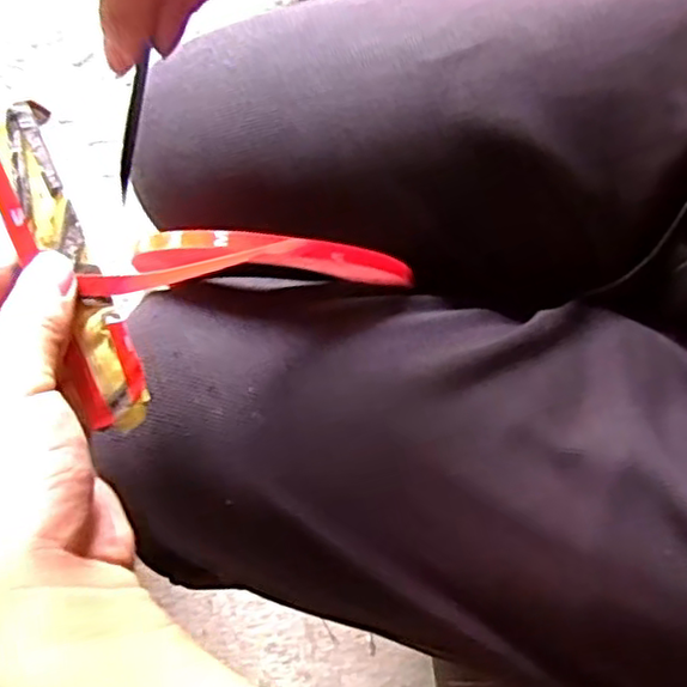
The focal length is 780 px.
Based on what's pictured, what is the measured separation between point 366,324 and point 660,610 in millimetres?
162

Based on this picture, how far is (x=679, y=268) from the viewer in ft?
1.084

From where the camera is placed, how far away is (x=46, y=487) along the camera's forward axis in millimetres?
209

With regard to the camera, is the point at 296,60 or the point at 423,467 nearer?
the point at 423,467

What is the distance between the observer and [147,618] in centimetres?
21.9

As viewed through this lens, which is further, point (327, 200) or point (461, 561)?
point (327, 200)

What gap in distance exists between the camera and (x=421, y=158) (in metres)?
0.337

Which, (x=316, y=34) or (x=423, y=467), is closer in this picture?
(x=423, y=467)

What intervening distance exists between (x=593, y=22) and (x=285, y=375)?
0.207 metres

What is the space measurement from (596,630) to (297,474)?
0.134 m

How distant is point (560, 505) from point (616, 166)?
147 mm

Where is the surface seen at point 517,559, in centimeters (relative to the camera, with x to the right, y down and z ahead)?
(6.8, 8.4, 29.7)

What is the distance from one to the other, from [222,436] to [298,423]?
0.101ft

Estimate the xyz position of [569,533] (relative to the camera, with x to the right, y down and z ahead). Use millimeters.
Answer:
(87, 73, 295)

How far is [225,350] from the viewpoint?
31.6cm

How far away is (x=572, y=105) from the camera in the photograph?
0.334m

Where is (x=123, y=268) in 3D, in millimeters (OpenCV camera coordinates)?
(-279, -95, 995)

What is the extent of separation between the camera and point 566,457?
0.299 meters

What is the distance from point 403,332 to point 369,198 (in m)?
0.061

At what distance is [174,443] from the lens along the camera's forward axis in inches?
12.30

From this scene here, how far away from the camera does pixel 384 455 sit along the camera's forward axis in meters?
0.303
